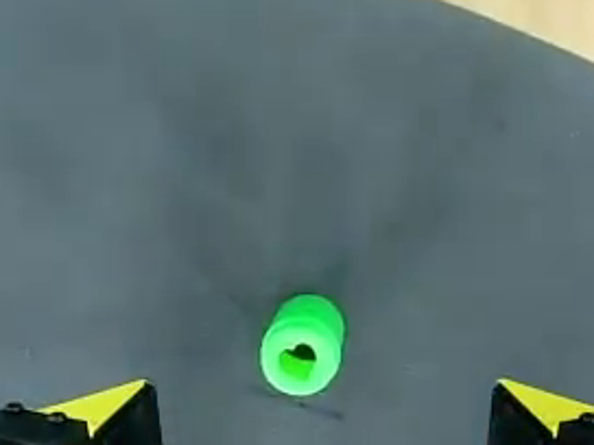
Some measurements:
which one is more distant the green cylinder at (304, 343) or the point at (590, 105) the point at (590, 105)
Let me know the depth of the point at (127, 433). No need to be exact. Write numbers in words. ten centimetres
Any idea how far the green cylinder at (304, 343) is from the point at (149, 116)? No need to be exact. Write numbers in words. twelve centimetres
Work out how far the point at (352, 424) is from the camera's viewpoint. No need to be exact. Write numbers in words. eighteen centimetres
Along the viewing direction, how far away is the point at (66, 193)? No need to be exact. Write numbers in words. nineteen centimetres
